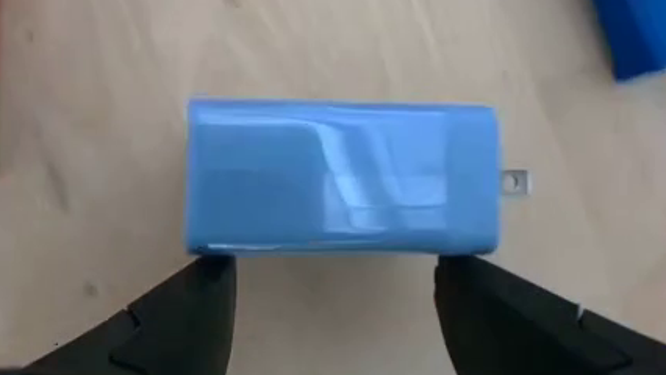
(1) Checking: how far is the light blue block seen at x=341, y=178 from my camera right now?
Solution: Looks like 8.2 cm.
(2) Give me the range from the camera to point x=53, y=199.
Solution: The depth is 11.7 cm.
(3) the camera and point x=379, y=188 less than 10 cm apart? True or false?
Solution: true
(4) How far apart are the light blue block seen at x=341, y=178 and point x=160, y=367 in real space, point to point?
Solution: ~3.9 cm
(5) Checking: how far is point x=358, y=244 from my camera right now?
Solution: It's roughly 8.3 cm from the lens.
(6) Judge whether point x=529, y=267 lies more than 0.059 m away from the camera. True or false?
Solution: true
